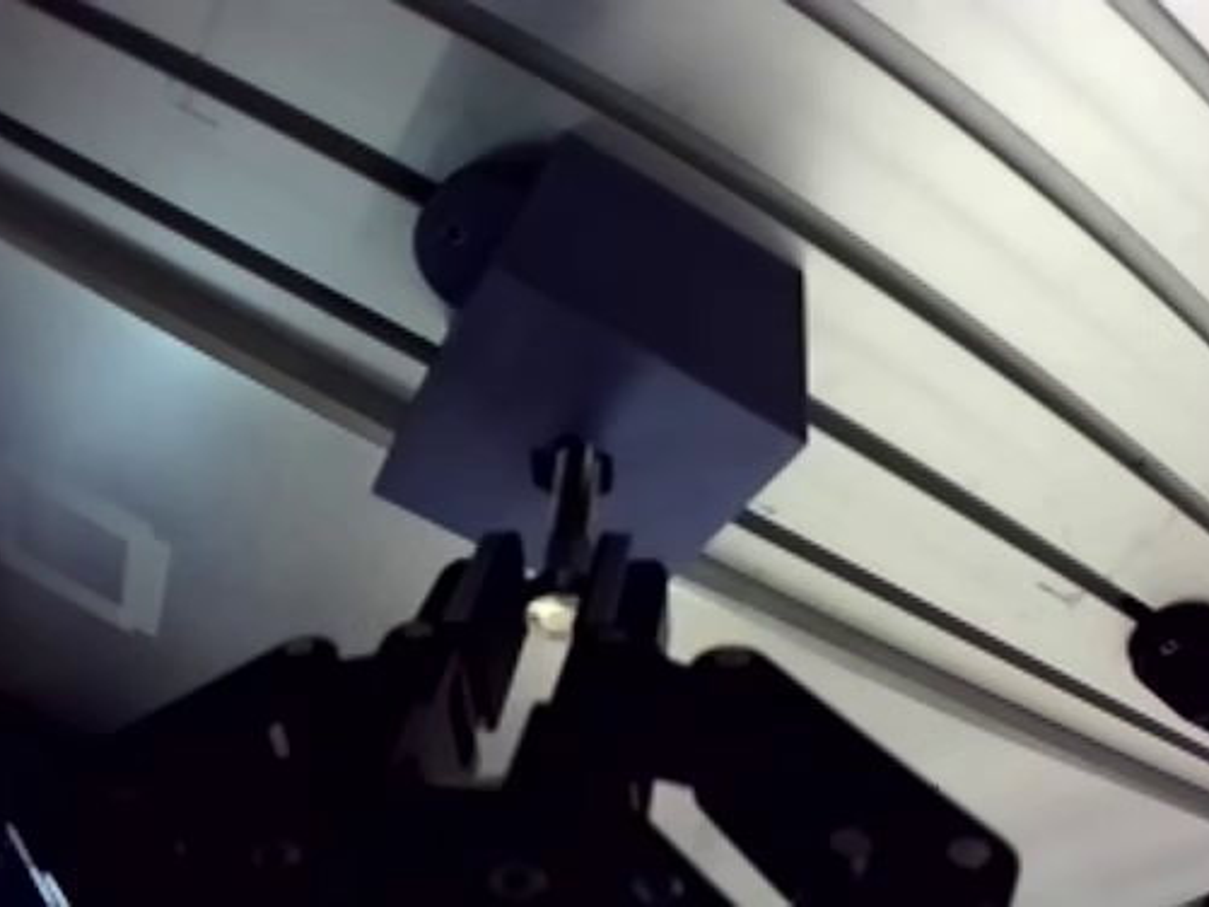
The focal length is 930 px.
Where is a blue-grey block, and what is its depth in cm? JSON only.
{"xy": [628, 322], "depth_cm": 18.4}
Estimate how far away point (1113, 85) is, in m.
0.200
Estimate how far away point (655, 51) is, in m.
0.204
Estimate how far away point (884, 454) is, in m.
0.296
